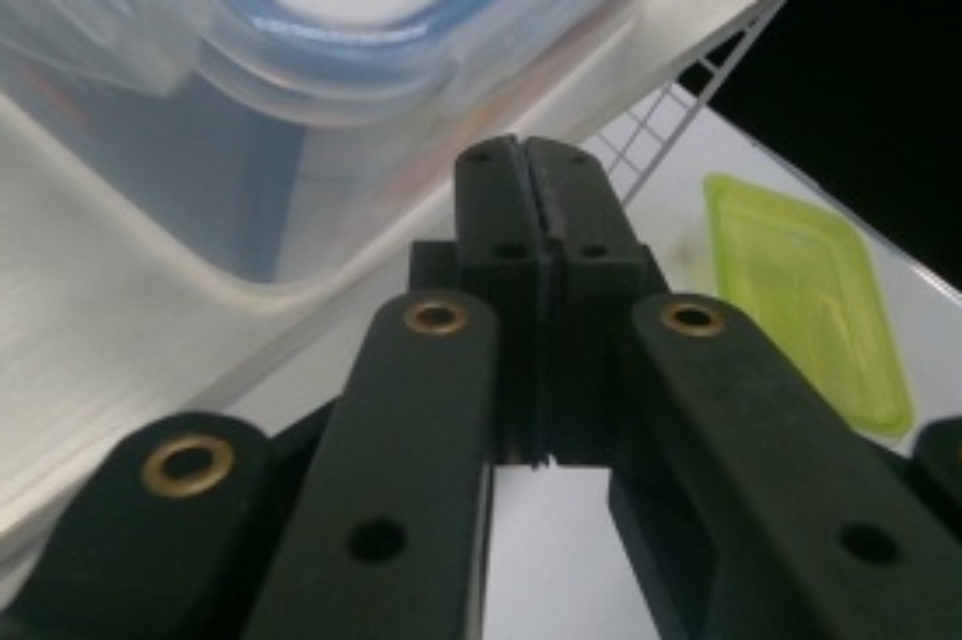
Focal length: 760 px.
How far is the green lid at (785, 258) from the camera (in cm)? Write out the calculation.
True span ≈ 14.9 cm
Edge pixels: (707, 180), (905, 378)
Span in pixels = √((905 − 707)² + (378 − 180)²) = 280 px
Distance = focal length × true span / span in pixels = 760 × 14.9 / 280 = 40.4 cm
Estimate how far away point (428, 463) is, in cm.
5.6
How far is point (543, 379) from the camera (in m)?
0.083
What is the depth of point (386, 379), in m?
0.066
